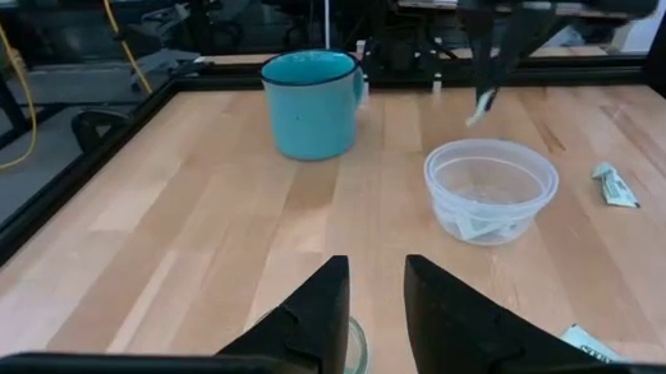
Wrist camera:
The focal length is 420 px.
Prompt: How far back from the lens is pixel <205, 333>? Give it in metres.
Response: 0.295 m

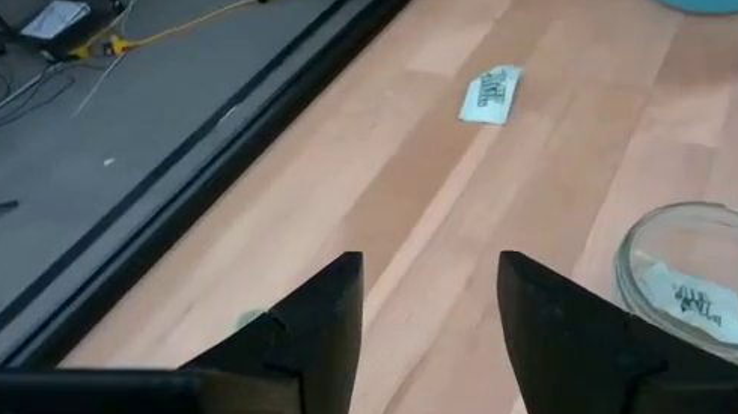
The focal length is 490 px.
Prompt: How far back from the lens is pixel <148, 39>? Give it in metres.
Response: 2.443 m

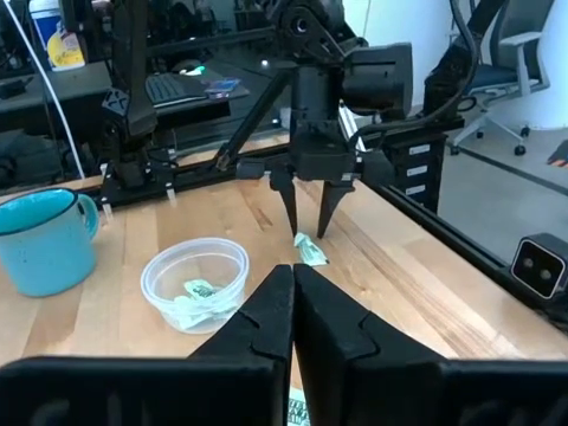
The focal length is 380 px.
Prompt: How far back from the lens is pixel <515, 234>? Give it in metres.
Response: 1.828 m

